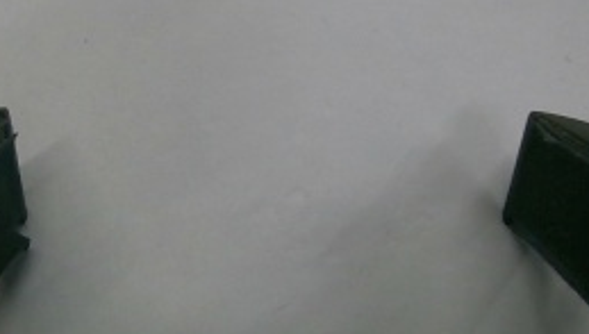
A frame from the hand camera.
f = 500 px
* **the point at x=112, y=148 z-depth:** 9.8 centimetres
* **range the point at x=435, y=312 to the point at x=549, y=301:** 2.2 centimetres
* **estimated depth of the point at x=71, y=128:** 9.8 centimetres
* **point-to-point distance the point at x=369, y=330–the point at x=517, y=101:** 6.0 centimetres
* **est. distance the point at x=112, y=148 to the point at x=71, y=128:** 1.0 centimetres
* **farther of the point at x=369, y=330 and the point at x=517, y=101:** the point at x=517, y=101
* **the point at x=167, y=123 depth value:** 10.1 centimetres
